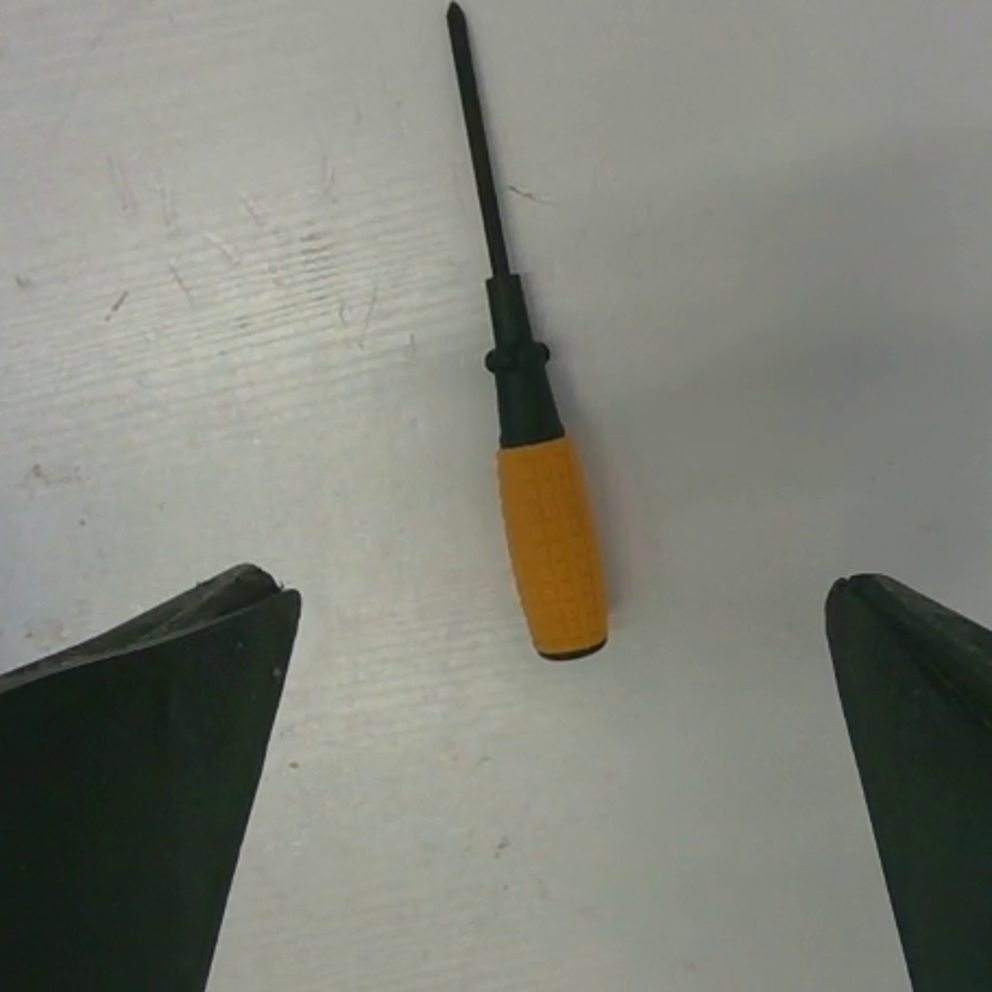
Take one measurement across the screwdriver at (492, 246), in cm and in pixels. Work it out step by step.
Physical size: about 15.9 cm
Endpoints: (447, 19), (574, 656)
Size in the image = sqrt((574 - 447)^2 + (656 - 19)^2) = 650 px
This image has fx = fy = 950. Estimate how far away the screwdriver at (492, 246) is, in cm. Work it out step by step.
Depth = focal length * physical size / size in the image = 950 * 15.9 / 650 = 23.2 cm
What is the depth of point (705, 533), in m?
0.256
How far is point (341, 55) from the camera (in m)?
0.230
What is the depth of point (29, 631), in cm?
25.7
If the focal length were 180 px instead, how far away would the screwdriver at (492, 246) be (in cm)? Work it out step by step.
Depth = focal length * physical size / size in the image = 180 * 15.9 / 650 = 4.4 cm
